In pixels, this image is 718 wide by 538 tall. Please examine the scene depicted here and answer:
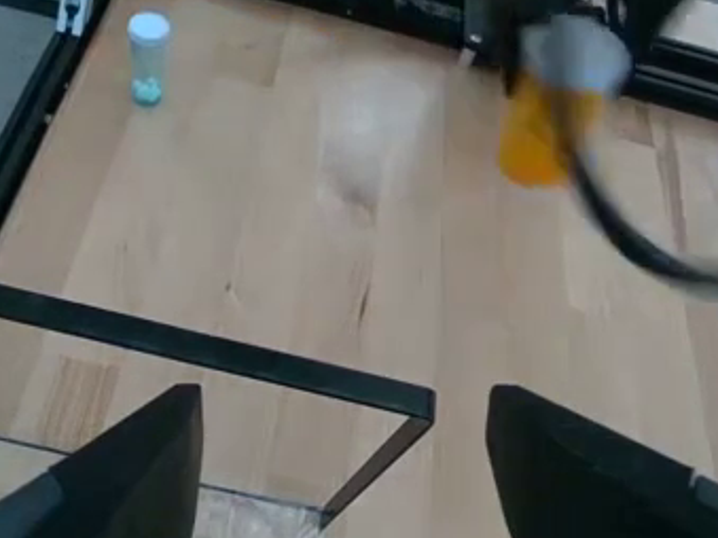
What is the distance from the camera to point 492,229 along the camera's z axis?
52.2 cm

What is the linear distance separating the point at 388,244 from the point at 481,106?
0.179m

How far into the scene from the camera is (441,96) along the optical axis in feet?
1.939

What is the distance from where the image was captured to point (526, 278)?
50.5 cm

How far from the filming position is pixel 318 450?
39.0cm

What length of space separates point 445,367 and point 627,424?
0.124 metres

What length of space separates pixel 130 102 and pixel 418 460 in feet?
1.061

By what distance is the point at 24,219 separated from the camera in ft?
1.377

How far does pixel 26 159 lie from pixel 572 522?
1.480 ft

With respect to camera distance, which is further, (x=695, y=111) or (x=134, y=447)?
(x=695, y=111)

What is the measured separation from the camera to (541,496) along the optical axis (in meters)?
0.090

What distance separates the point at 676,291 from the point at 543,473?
496 millimetres

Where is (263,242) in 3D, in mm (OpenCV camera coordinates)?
(-65, -17, 460)

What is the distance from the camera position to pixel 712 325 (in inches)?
20.85

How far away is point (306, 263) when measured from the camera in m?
0.459

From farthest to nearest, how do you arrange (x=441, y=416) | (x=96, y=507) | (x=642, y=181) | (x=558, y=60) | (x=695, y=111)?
1. (x=695, y=111)
2. (x=642, y=181)
3. (x=441, y=416)
4. (x=558, y=60)
5. (x=96, y=507)

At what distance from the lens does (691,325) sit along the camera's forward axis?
20.64 inches

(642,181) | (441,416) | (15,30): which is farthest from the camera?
(15,30)

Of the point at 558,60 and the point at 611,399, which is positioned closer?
the point at 558,60

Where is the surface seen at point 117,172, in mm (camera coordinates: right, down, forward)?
(-165, -66, 459)

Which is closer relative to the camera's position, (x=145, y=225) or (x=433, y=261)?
(x=145, y=225)

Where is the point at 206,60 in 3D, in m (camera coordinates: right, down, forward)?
(-0.121, -0.164, 0.542)

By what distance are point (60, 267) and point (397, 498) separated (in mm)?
244
